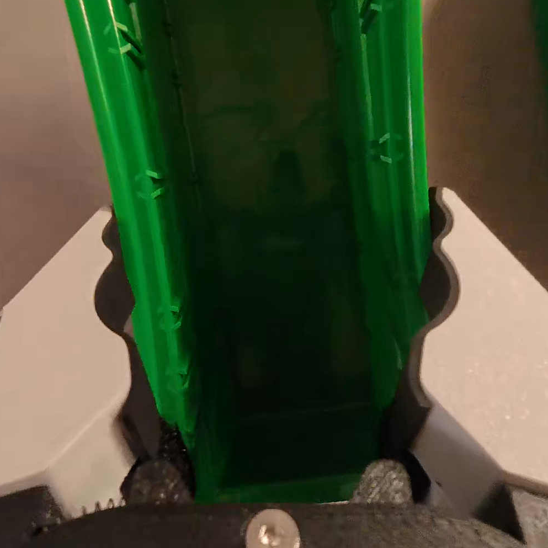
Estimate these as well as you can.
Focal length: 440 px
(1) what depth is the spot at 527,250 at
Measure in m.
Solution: about 0.339 meters
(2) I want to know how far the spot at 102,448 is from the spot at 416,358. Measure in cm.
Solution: about 5.3 centimeters
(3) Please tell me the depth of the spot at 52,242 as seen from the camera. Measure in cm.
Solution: about 30.0 centimeters
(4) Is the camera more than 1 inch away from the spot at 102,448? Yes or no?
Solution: yes
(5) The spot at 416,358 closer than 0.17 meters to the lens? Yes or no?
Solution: yes
